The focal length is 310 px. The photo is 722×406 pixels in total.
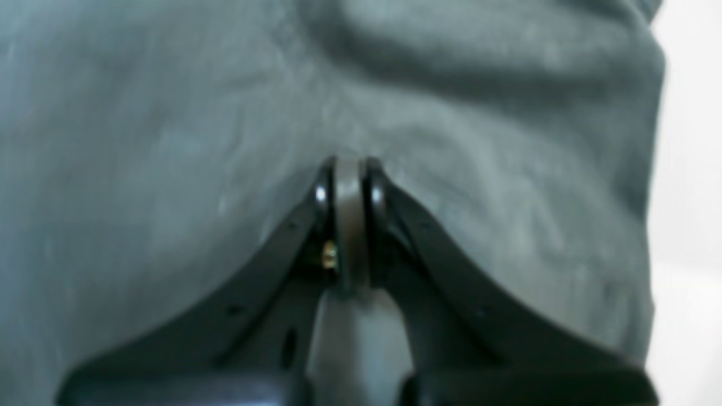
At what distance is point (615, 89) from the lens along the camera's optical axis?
0.127 meters

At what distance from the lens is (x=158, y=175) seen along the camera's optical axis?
0.374ft

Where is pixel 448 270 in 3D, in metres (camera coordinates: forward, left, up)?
(0.067, -0.018, -0.015)

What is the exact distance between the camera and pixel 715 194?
0.145 m

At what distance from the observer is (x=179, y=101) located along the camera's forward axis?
0.381ft

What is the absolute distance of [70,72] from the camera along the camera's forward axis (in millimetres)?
109

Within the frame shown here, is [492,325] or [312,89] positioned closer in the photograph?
[492,325]

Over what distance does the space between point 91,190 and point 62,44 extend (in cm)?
5.2

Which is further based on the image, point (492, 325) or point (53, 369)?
point (53, 369)

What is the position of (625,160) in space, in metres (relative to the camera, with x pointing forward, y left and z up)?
(0.127, -0.109, 0.018)

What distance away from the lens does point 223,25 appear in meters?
0.115

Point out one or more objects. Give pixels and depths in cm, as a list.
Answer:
- t-shirt [170,141]: 11.6 cm

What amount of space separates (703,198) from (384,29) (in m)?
0.169

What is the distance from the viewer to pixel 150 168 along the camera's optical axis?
4.48 inches

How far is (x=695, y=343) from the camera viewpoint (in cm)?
14.3

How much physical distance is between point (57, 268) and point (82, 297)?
0.043 ft
